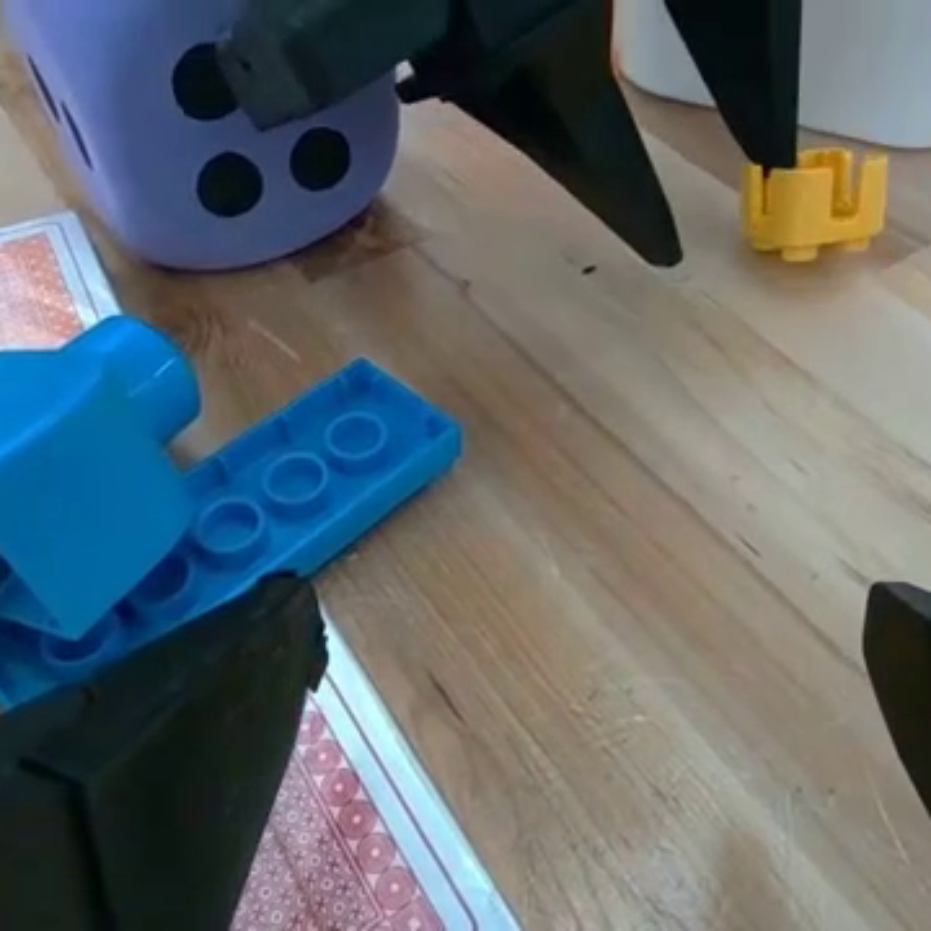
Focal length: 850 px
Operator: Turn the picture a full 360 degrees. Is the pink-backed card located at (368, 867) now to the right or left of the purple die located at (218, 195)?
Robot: right
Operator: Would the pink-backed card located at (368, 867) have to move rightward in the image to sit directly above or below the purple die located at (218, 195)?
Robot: no
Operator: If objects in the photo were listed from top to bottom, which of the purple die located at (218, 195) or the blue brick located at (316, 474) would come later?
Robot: the blue brick
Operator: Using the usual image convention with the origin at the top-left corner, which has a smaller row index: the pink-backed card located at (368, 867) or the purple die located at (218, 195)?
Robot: the purple die
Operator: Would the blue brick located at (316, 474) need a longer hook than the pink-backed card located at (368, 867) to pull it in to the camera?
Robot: yes
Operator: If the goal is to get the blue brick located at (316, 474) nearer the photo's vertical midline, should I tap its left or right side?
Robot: left
